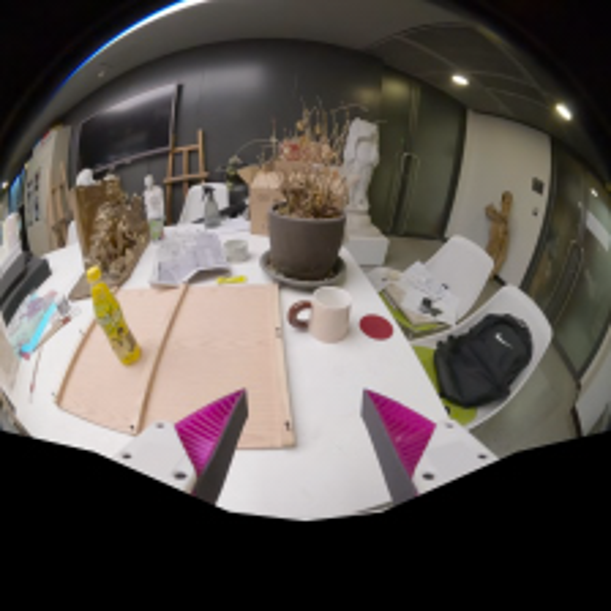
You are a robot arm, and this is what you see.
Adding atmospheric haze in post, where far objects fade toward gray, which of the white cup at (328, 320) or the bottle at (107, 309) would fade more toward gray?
The white cup.

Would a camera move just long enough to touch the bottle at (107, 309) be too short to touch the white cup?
Yes.

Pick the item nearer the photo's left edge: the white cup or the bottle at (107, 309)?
The bottle.

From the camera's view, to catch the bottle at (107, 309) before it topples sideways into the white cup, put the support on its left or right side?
Right.

